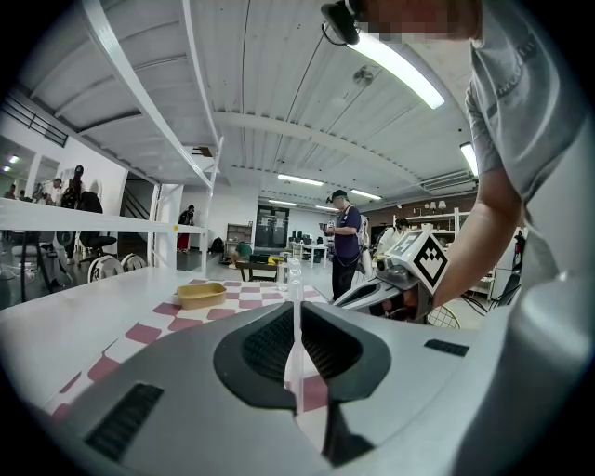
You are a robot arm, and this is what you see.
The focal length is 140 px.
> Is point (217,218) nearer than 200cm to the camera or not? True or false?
false
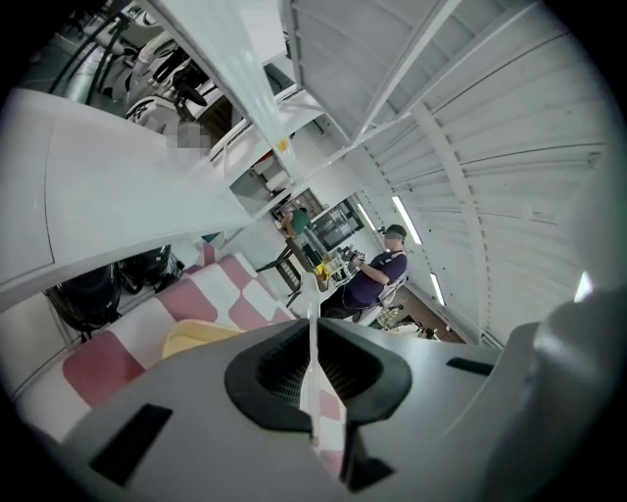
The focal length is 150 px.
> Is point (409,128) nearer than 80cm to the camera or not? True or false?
false
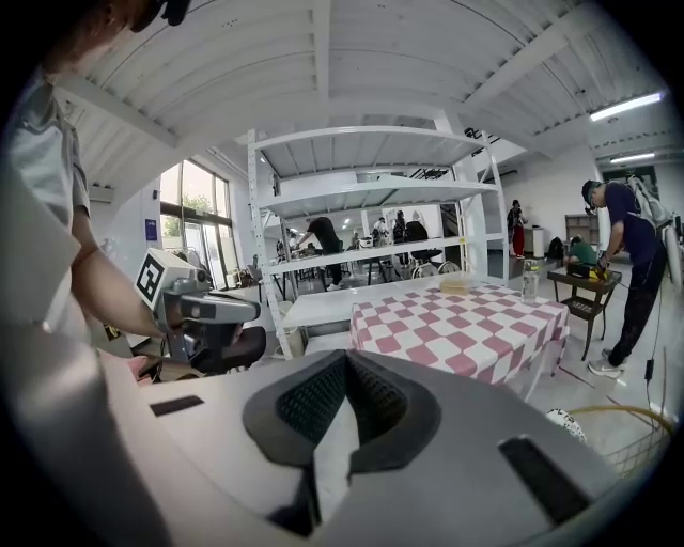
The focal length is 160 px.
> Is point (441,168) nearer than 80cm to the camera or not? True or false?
false
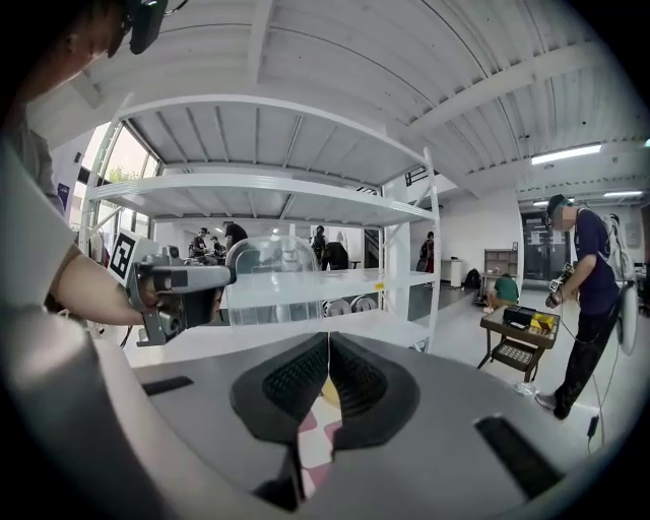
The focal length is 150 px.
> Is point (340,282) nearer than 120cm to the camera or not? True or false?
true
